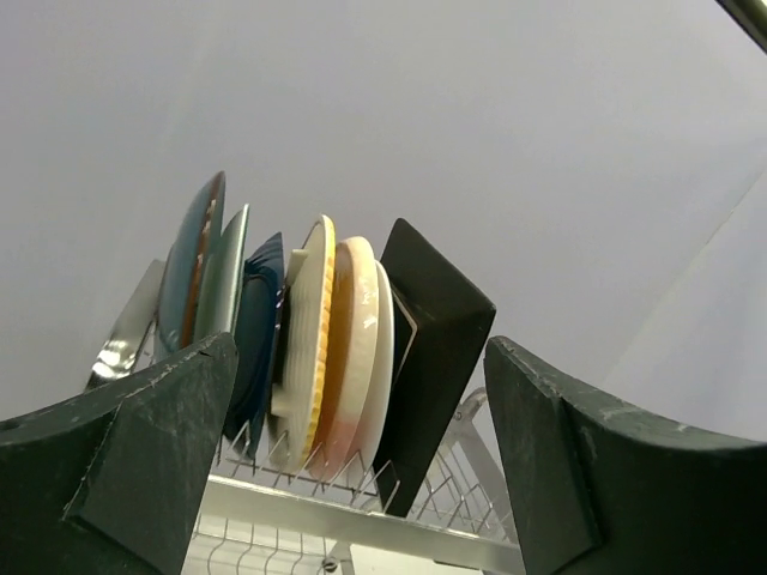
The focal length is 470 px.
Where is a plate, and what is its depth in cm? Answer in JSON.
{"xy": [296, 392], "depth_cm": 31.8}
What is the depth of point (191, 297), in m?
0.28
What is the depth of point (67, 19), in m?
0.46
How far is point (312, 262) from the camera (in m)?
0.35
